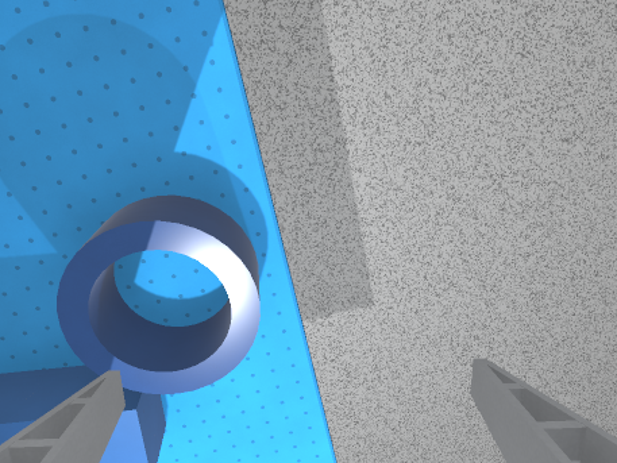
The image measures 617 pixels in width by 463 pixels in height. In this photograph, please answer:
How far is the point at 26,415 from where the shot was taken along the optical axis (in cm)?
25.9

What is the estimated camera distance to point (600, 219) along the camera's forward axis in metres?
1.09

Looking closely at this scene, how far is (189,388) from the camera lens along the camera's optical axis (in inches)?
10.27

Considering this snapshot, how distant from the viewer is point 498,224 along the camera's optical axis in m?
1.06

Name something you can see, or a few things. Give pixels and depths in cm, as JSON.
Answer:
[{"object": "block", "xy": [23, 401], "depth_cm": 27.0}]

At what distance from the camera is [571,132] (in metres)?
1.00

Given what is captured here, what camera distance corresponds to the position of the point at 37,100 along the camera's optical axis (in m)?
0.24

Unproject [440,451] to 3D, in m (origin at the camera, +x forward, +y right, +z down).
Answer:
(1.288, 0.374, 0.630)

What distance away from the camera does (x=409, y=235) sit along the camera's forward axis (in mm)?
1041

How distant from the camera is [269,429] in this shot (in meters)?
0.34

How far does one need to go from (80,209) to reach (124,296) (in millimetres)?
62

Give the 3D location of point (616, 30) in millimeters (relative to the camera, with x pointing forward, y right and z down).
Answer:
(937, 626, -410)
